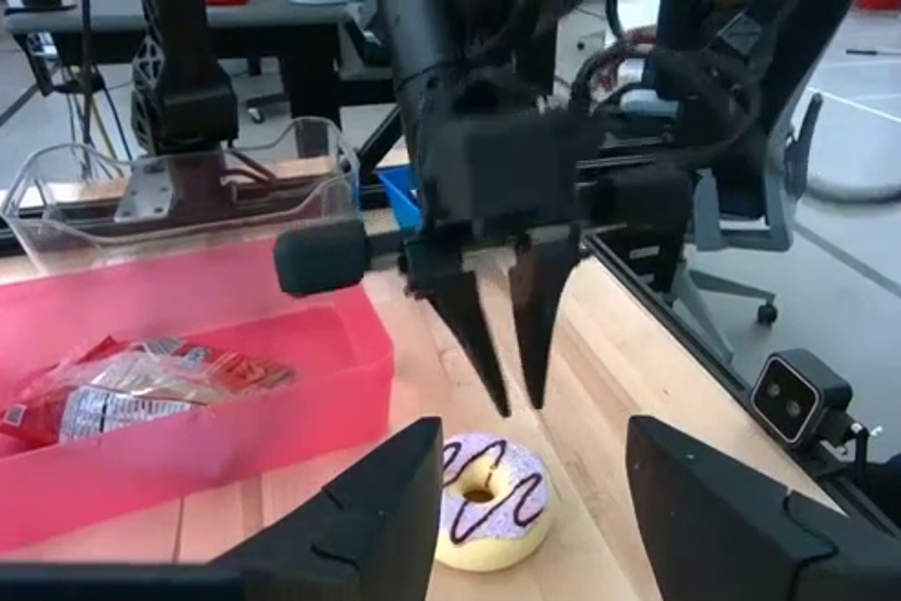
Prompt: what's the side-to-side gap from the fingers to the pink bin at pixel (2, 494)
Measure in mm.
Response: Relative to the jaws, the side-to-side position of the pink bin at pixel (2, 494) is 245 mm left.

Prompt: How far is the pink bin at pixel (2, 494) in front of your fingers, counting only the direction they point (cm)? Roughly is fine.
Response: The gripper's remaining advance to be level with the pink bin at pixel (2, 494) is 14 cm.

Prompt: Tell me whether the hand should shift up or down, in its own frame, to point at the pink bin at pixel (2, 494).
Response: In gripper coordinates, pointing straight at the pink bin at pixel (2, 494) requires the gripper to move down.

